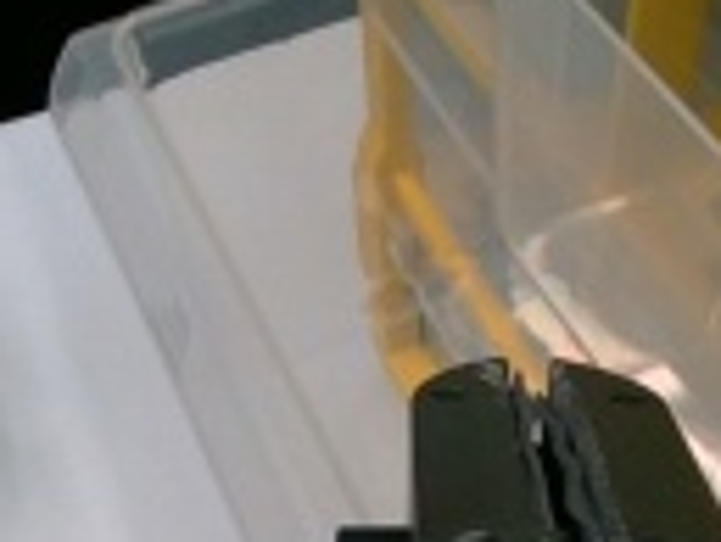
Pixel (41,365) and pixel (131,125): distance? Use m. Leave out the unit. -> 0.365
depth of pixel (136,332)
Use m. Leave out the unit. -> 0.534
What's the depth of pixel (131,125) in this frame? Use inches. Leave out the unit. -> 7.1
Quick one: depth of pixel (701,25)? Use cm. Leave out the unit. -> 24.3
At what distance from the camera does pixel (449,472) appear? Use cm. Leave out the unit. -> 8.7
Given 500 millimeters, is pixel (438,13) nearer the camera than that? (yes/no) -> Yes
